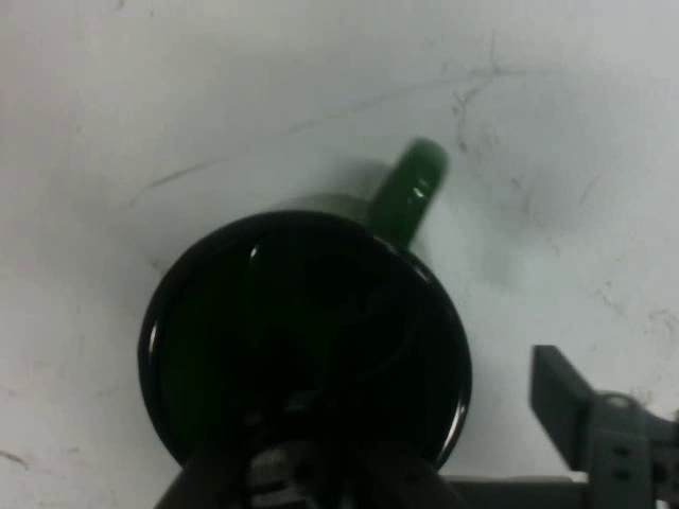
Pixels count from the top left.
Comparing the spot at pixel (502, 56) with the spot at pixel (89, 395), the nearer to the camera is the spot at pixel (502, 56).
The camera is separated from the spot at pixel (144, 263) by 26 centimeters.
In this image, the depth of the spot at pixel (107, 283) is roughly 26 centimeters.
